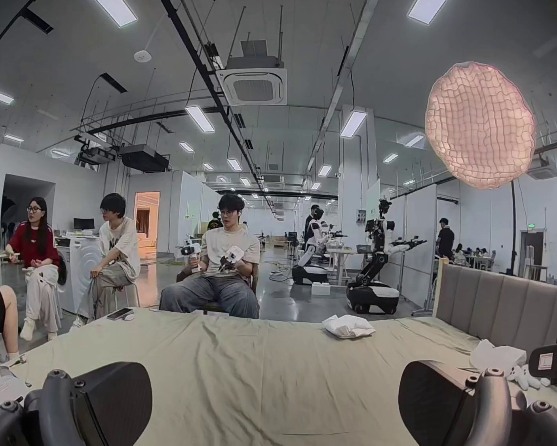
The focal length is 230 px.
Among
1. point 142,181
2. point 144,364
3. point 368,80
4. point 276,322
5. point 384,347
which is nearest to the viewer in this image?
point 144,364

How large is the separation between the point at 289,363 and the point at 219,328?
1.420ft

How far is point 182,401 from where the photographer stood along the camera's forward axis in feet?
1.45

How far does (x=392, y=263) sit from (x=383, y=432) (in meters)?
3.98

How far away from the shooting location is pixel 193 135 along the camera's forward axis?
23.345ft

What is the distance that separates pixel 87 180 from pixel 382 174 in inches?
396.64

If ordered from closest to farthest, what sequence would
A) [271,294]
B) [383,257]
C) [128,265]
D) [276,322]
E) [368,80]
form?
[276,322] < [128,265] < [383,257] < [271,294] < [368,80]

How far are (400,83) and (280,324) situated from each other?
6.26 metres

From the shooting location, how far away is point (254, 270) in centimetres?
168.7

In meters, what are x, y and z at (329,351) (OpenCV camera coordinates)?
(0.214, 0.522, 0.801)

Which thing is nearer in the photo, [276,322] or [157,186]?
[276,322]

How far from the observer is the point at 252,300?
135.0cm

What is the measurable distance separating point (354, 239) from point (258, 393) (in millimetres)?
5723

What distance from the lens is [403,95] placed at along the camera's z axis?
5.00 meters

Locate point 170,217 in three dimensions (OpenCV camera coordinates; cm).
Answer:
(-353.3, -26.7, 684.3)

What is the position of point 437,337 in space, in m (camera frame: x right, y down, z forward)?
(0.809, 0.547, 0.842)

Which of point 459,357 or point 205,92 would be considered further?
point 205,92

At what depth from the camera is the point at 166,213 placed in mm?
6854

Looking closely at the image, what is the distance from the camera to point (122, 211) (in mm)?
1649

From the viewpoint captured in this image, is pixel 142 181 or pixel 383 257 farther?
pixel 142 181

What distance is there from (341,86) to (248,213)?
16.809 feet

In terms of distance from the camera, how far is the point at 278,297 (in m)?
3.42

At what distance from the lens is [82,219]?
5.22 metres
